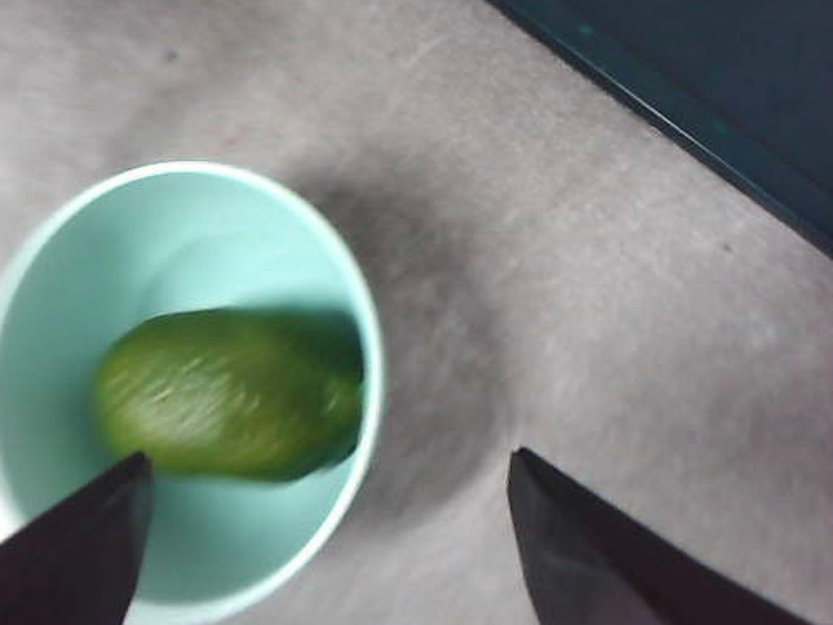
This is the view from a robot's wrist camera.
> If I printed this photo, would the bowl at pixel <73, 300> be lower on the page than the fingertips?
No
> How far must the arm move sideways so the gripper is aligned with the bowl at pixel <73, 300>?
Left by 7.8cm
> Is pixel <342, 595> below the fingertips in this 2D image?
Yes
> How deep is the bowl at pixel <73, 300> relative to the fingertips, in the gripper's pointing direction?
11.0cm
